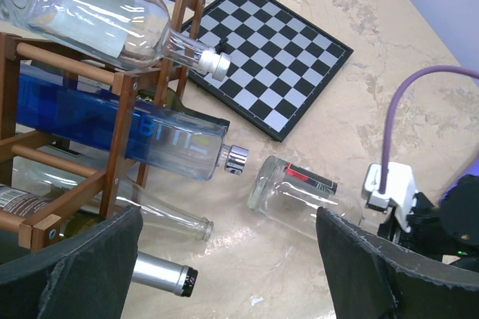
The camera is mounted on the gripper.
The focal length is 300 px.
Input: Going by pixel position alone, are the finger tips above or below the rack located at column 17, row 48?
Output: Below
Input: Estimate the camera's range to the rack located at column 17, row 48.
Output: Approximately 10.8 in
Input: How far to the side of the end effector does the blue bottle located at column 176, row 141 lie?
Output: Left by 2.8 in
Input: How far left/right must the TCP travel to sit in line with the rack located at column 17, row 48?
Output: Left by 8.1 in
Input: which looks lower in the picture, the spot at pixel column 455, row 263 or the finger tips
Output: The spot at pixel column 455, row 263
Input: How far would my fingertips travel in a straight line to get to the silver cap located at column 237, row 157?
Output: Approximately 8.2 in
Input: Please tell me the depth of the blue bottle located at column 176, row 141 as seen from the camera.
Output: Approximately 13.5 in
